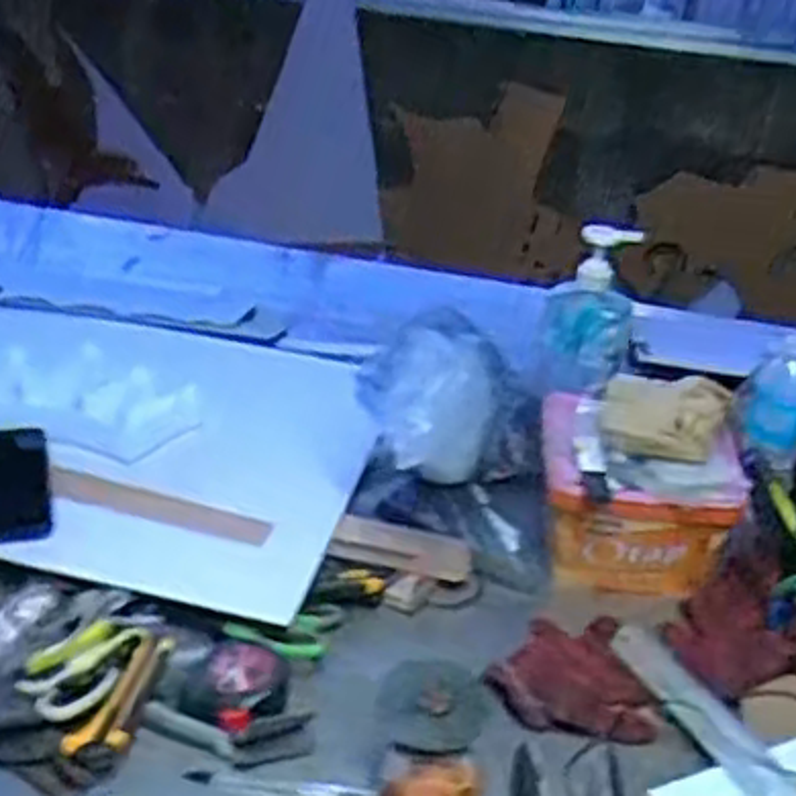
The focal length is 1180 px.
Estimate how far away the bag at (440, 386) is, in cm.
107.1
